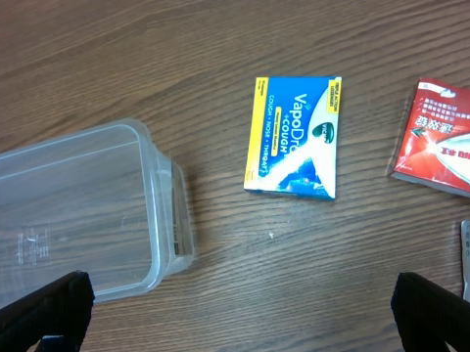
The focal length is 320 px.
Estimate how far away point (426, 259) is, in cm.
26.8
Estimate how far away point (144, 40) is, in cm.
38.7
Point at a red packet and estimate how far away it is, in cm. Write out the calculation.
Location: (454, 125)
Endpoints: (437, 188), (463, 88)
Span in pixels = √((463 − 437)² + (188 − 88)²) = 103 px
Physical span ≈ 8.7 cm
Distance from the camera = focal length × physical span ÷ span in pixels = 320 × 8.7 ÷ 103 = 27.0 cm
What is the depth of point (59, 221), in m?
0.36
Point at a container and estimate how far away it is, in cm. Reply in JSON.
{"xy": [76, 198], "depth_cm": 35.9}
